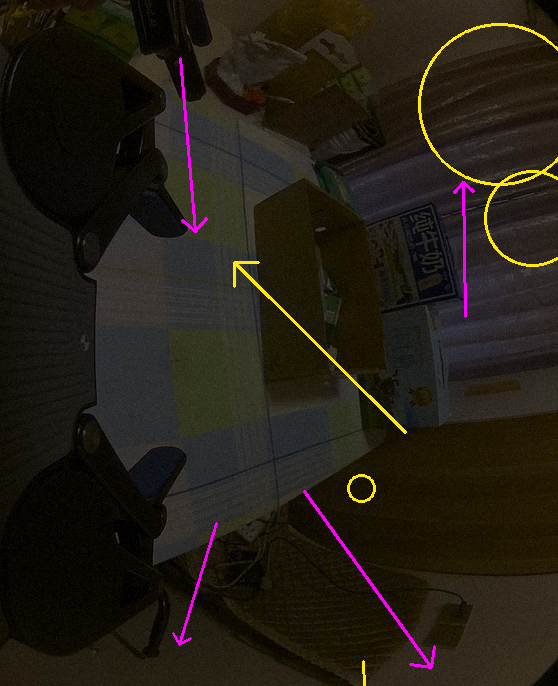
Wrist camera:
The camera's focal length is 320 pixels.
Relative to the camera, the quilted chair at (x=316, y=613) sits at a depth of 59.1 centimetres.
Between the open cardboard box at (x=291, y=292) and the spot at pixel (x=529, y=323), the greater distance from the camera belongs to the spot at pixel (x=529, y=323).
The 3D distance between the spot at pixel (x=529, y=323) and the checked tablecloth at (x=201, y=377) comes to 154.7 centimetres.
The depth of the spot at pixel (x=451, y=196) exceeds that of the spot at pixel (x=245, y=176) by 71.5 centimetres.
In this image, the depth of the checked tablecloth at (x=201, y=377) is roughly 45.0 centimetres.
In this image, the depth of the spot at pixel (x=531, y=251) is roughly 111.5 centimetres.
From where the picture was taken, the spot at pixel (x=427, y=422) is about 62.7 centimetres away.
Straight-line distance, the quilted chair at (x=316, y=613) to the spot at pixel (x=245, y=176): 103.2 centimetres.
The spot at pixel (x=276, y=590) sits 70.3 centimetres from the camera.
